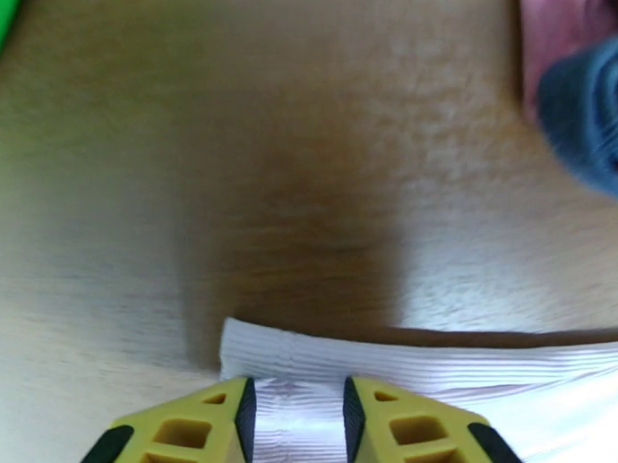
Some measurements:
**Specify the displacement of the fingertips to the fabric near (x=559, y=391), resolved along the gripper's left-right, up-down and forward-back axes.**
right by 9.1 cm, down by 2.3 cm, back by 0.3 cm

